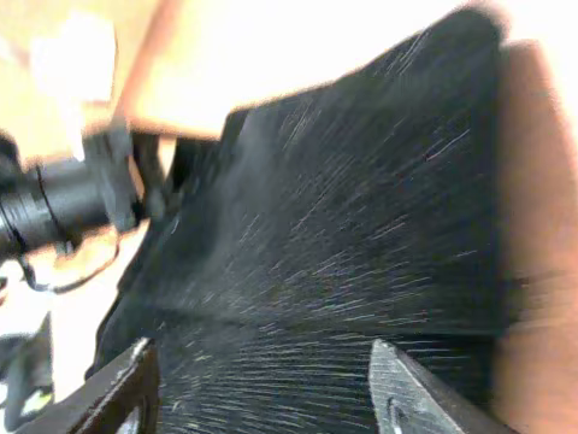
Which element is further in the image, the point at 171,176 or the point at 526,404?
the point at 171,176

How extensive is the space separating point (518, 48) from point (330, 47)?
0.136 metres

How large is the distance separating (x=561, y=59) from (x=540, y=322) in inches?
4.41

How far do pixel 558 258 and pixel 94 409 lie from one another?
0.168 m

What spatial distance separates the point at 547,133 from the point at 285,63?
0.216m

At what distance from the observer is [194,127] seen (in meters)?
0.434

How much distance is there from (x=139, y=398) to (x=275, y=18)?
356 millimetres

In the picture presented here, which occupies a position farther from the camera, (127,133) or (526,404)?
(127,133)

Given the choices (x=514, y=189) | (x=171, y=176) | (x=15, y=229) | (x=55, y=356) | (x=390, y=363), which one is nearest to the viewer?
(x=390, y=363)

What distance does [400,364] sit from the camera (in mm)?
80

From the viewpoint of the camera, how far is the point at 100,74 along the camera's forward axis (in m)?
0.247

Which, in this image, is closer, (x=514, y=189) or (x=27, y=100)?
(x=514, y=189)

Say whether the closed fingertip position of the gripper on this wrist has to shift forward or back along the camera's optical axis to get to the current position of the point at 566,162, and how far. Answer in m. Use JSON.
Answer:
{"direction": "forward", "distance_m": 0.067}

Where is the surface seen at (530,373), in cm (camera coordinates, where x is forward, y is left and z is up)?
(15.4, -9.4, -6.1)

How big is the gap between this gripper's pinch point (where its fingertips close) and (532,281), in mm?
122

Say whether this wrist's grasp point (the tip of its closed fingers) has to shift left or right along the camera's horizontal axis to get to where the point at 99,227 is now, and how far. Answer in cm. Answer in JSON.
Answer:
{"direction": "left", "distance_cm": 11.9}

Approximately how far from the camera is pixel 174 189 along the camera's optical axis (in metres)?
0.272

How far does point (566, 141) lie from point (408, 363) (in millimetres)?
137

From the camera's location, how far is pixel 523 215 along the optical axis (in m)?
0.169

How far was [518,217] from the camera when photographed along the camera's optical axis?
170mm

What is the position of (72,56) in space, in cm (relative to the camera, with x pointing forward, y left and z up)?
(23.7, 13.5, 10.1)

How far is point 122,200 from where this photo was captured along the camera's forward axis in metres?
0.237

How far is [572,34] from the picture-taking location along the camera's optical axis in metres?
0.171

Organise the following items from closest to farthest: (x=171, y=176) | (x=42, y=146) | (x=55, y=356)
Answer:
(x=171, y=176) < (x=55, y=356) < (x=42, y=146)

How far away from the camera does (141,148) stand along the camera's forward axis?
25.1 centimetres

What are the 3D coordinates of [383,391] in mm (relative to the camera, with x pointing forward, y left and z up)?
(90, -22, -40)

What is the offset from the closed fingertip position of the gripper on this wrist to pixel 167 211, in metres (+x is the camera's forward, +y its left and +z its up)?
(0.170, 0.079, 0.038)
